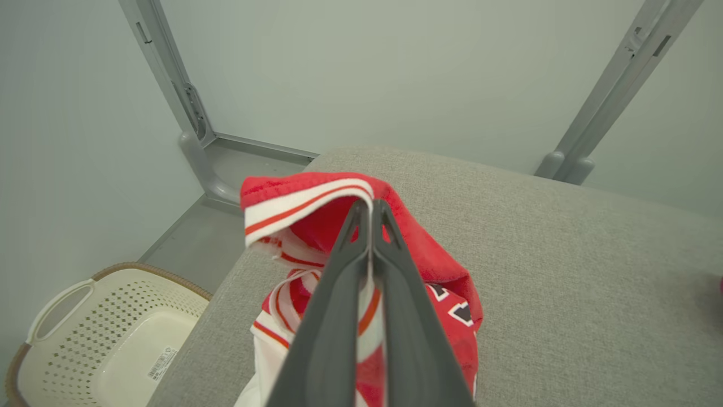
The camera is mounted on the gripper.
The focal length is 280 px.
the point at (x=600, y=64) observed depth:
477 mm
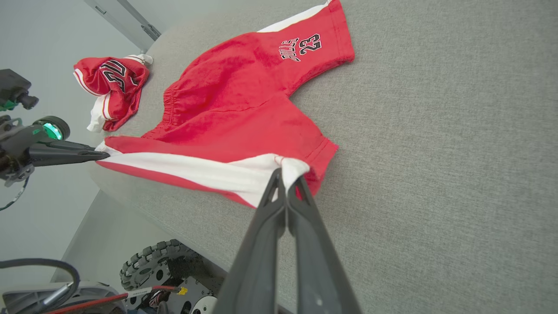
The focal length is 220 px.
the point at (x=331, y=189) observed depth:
228 mm
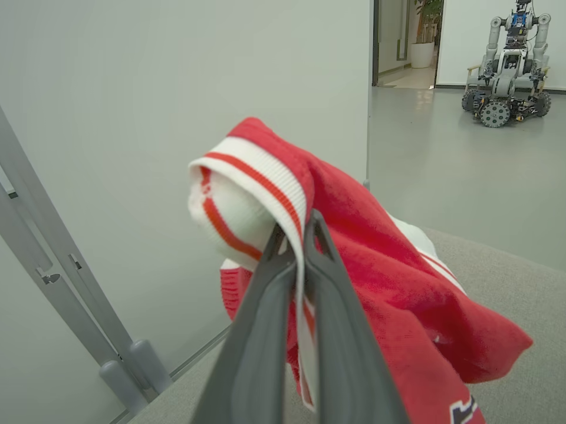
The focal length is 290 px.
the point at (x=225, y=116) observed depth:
637 mm
